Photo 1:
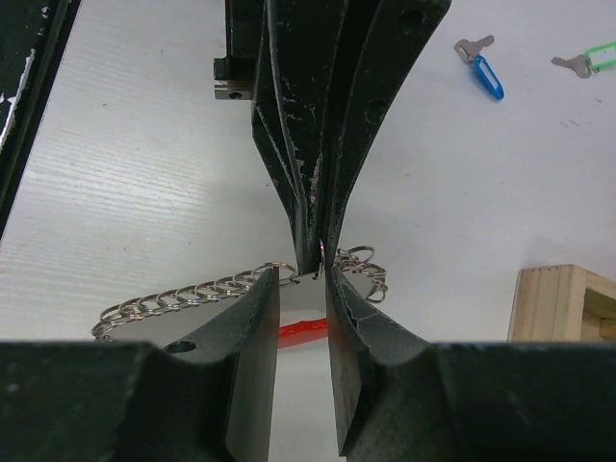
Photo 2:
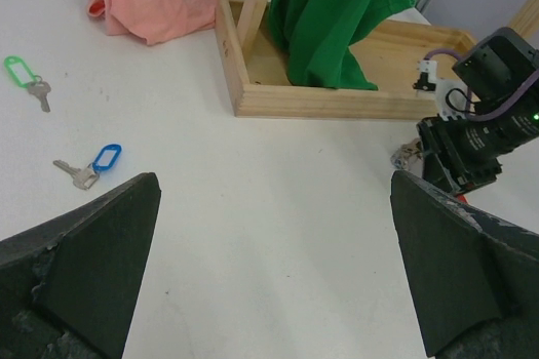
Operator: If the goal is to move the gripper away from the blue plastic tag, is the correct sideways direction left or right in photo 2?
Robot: right
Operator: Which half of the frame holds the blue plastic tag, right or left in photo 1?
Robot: right
